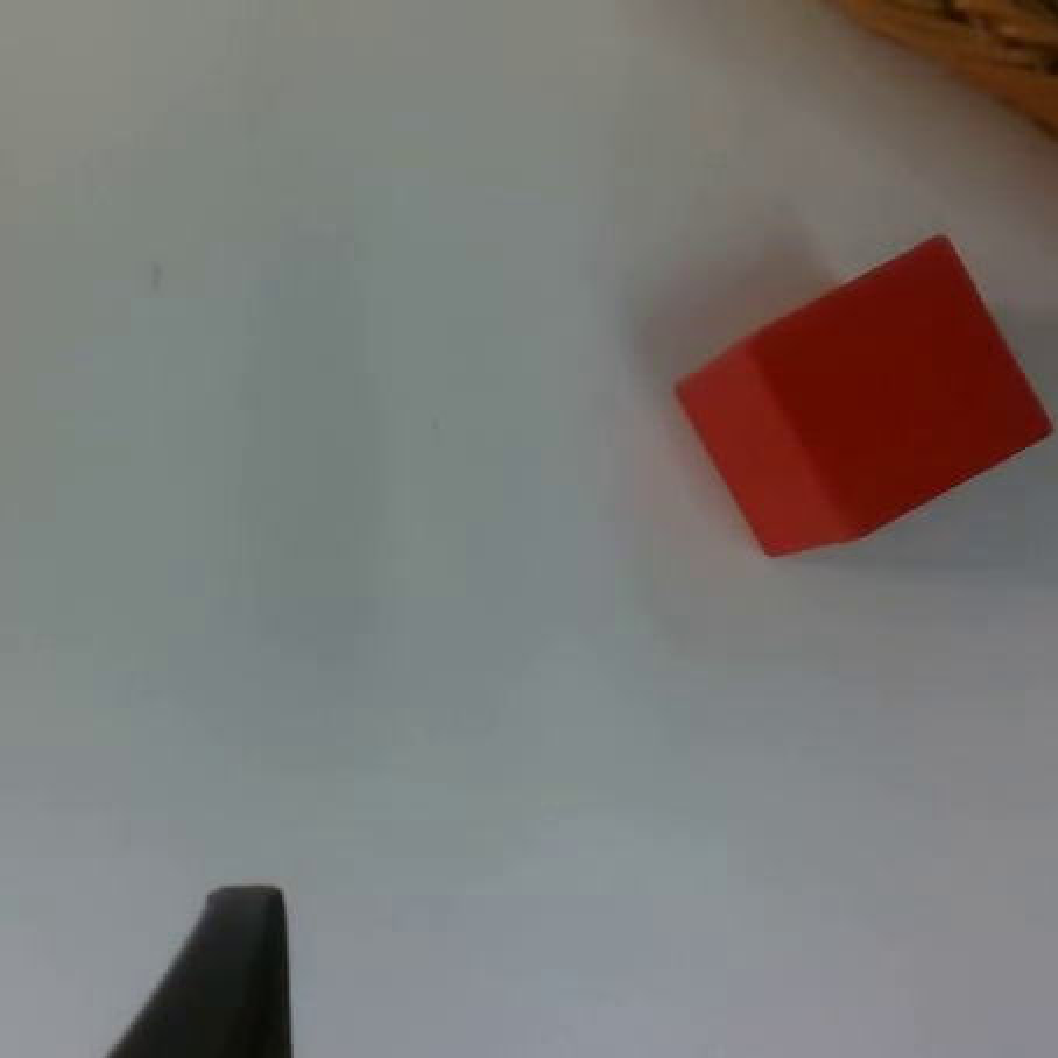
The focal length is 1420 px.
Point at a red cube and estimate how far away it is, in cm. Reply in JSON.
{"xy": [858, 404], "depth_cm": 29.8}
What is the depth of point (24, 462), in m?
0.335
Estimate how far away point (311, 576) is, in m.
0.336
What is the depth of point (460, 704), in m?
0.336
